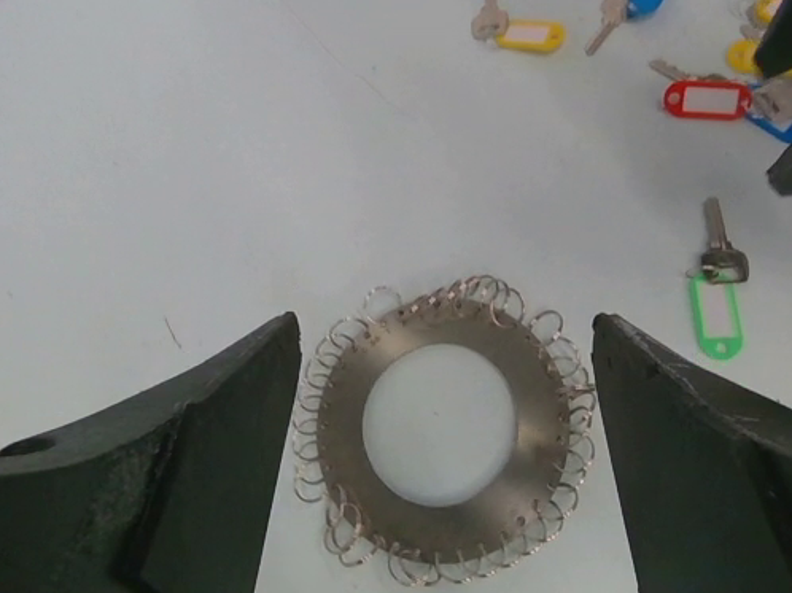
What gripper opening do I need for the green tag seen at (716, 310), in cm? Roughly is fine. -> About 2 centimeters, judging by the image.
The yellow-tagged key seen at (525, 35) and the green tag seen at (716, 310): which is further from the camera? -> The yellow-tagged key sits farther back.
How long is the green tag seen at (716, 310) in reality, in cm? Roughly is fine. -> 4 centimeters, roughly.
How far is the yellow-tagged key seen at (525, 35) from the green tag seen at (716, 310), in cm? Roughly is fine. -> Straight line: 21 centimeters.
